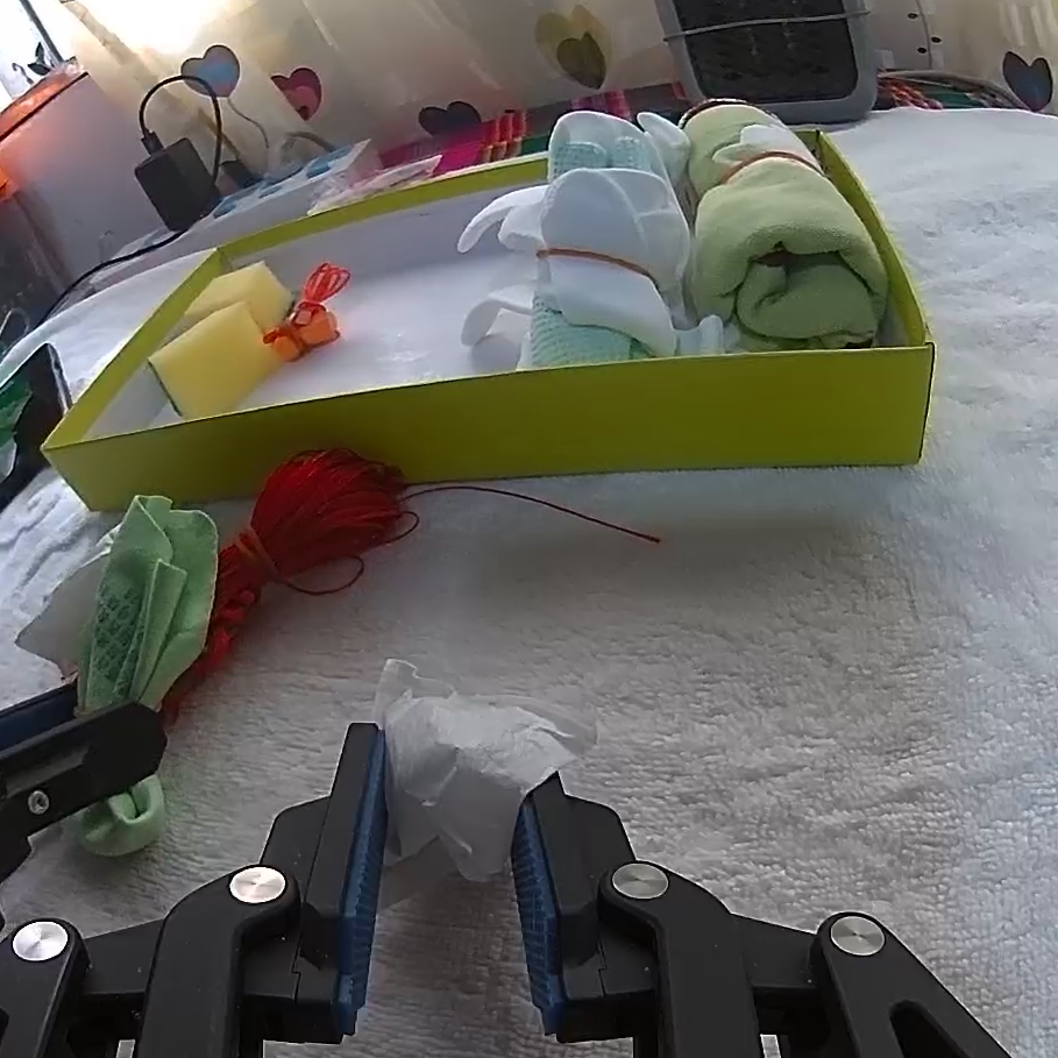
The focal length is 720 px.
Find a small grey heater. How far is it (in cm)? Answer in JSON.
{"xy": [762, 13], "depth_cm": 26.2}
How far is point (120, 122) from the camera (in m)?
0.509
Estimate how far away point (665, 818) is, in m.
0.116
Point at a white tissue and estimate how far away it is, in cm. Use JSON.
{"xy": [464, 759], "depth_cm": 9.9}
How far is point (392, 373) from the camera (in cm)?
23.2
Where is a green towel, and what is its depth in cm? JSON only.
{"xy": [148, 627], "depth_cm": 15.7}
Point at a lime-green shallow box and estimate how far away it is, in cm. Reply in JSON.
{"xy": [852, 406], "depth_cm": 13.2}
